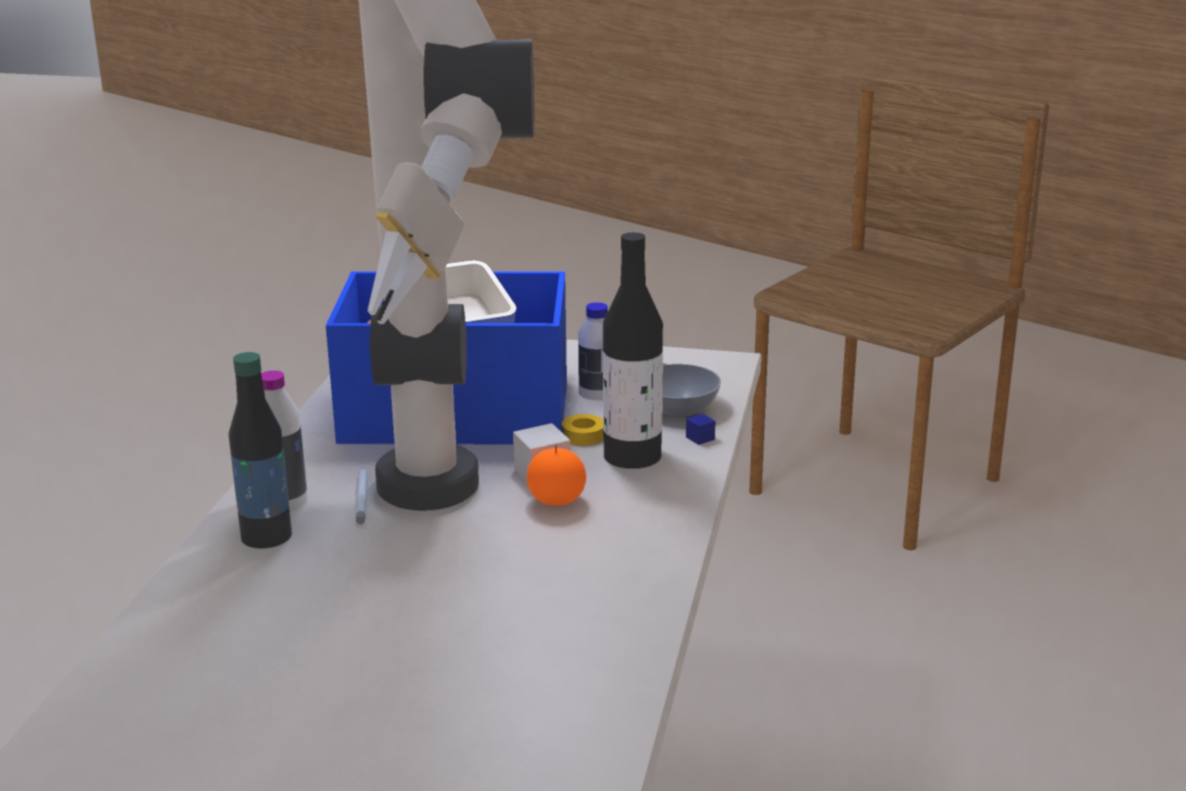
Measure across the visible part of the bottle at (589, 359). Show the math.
Real size ≈ 13.9 cm
Edge pixels: (588, 398), (593, 302)
Size in the image = √((593 − 588)² + (398 − 302)²) = 96 px
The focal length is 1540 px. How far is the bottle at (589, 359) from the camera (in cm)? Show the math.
Distance = focal length × real size ÷ size in the image = 1540 × 13.9 ÷ 96 = 223.0 cm
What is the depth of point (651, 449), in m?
1.976
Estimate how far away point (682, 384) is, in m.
2.172
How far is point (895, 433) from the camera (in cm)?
365.0
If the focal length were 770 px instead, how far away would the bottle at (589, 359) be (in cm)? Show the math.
Distance = focal length × real size ÷ size in the image = 770 × 13.9 ÷ 96 = 111.5 cm
